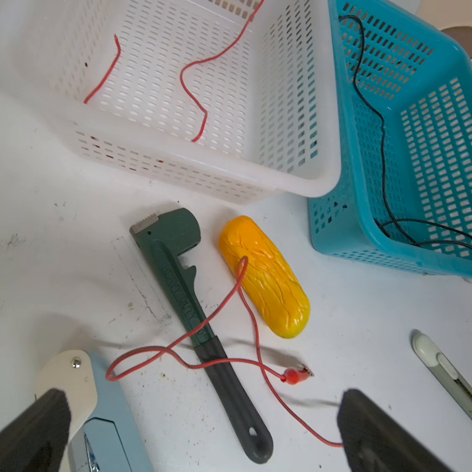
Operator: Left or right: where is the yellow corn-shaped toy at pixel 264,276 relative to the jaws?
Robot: Right.
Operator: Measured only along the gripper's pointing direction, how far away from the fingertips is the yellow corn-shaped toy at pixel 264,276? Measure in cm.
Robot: 15.6 centimeters.
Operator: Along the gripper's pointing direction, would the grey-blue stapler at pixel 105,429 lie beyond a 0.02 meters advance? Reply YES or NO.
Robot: YES.
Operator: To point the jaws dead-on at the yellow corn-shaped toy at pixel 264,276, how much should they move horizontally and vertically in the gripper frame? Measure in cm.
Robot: Right: 5.7 centimeters, down: 4.9 centimeters.
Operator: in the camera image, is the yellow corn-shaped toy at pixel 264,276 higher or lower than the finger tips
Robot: Higher.
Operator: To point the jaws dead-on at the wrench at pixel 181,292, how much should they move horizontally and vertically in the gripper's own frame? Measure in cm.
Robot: Left: 1.9 centimeters, down: 6.0 centimeters.
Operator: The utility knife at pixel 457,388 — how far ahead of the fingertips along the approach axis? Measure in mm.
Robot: 159 millimeters.
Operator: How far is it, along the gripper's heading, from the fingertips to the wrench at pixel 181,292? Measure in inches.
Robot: 5.8 inches.
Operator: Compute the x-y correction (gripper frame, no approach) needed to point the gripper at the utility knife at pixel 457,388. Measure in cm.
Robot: Right: 30.3 centimeters, down: 19.9 centimeters.
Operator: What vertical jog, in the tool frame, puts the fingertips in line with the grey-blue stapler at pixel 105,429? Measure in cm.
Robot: Down: 9.6 centimeters.
